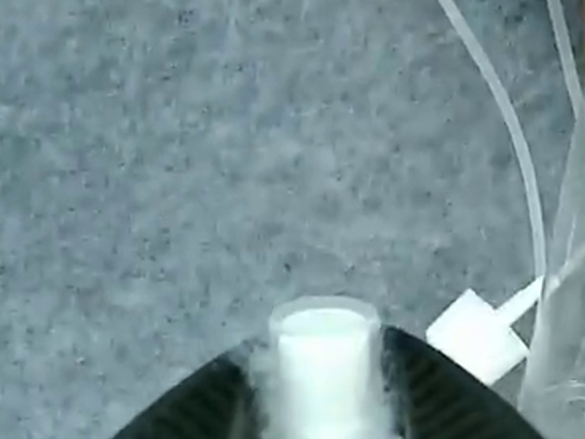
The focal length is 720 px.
the carpet located at (23, 140) further than 4 in from cam
yes
Give me the depth of pixel (15, 376). I need it in inches. Leave out the unit.
8.6
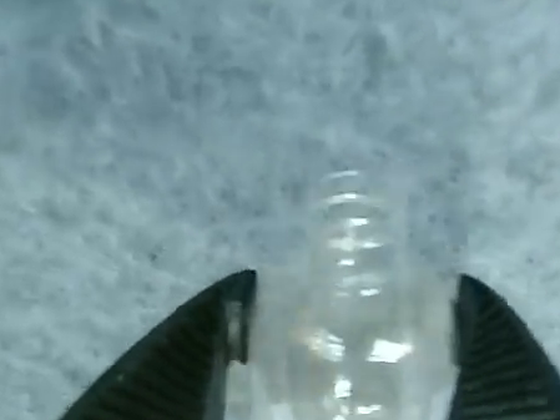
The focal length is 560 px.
the held bottle located at (352, 262) further than 3 in from cam
yes
Give me the depth of pixel (521, 143). I need it in inches. Leave out the unit.
4.2
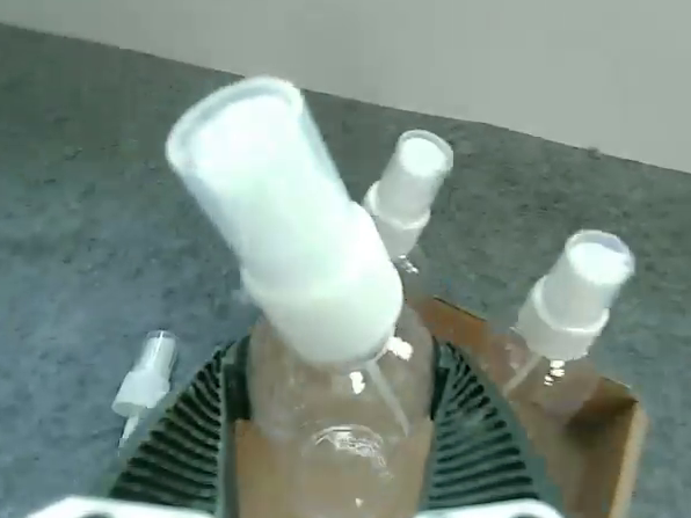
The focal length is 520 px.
pixel (667, 495) further than 6 in from cam
yes
Give me the depth of pixel (30, 226). I need it in inches. Leave out the unit.
13.2
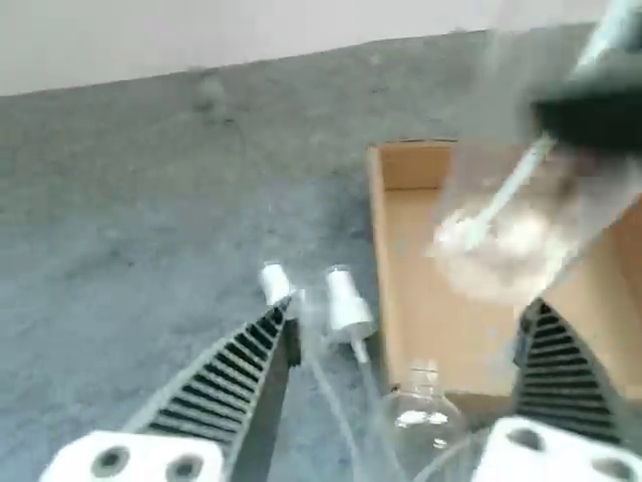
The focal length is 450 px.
the held bottle located at (512, 222) further than 7 in from cam
no
Give me the depth of the box located at (426, 291). I need it in inches. Leave out the unit.
10.5
